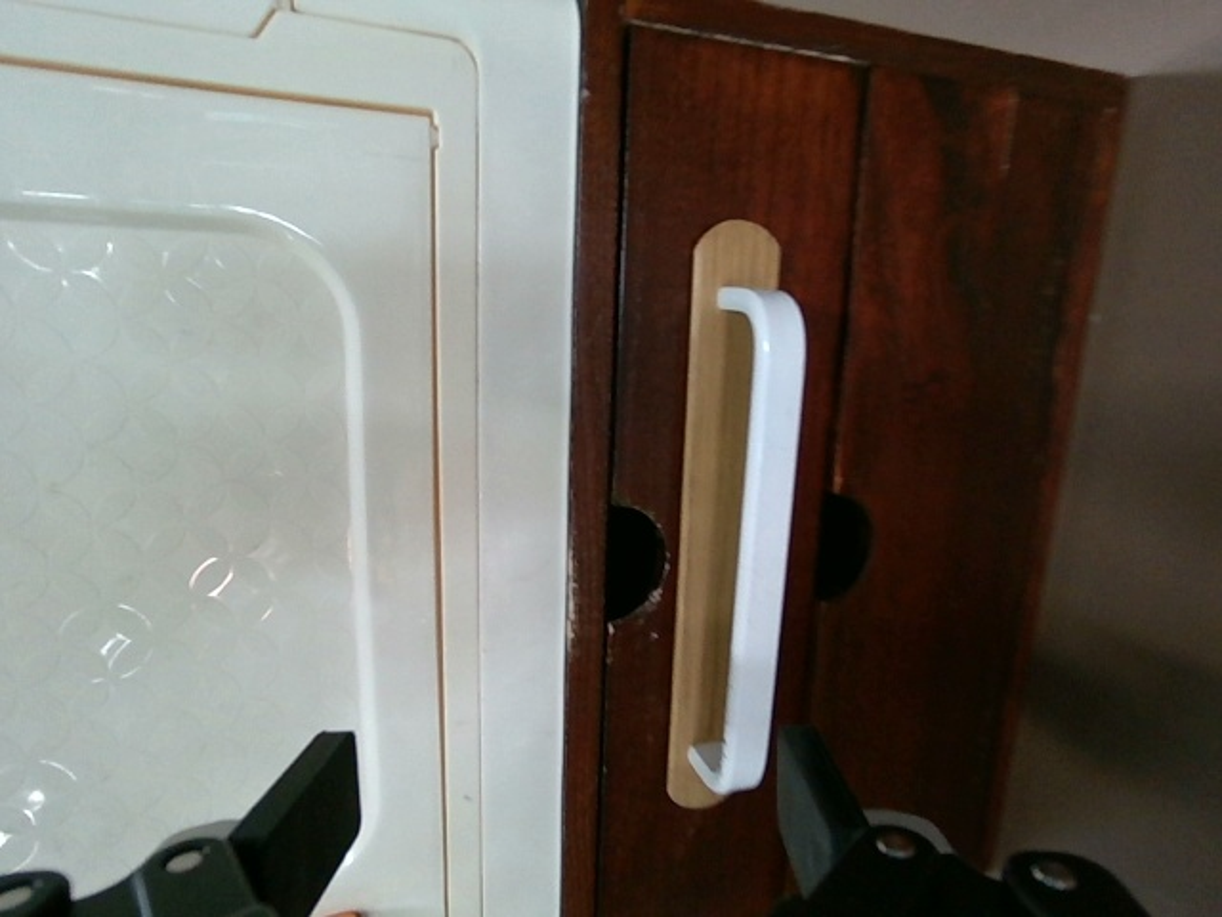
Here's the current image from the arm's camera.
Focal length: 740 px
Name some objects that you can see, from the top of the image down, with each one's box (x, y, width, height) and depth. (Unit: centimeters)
white plastic drawer unit: [0, 0, 577, 917]; 19.4 cm
dark wooden cabinet: [565, 0, 558, 917]; 24.8 cm

